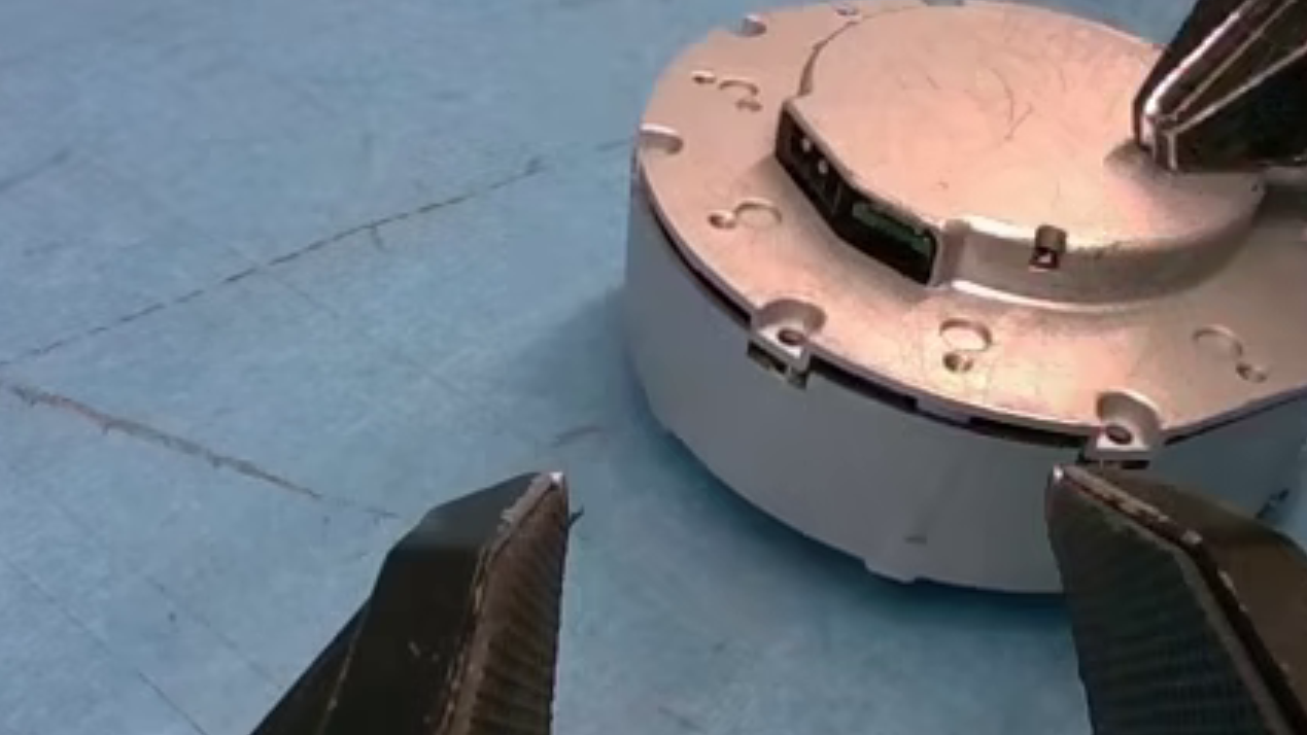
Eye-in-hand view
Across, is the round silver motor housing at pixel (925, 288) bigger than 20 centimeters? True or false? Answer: false
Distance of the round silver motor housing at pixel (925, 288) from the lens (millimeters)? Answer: Somewhere near 135 millimeters.
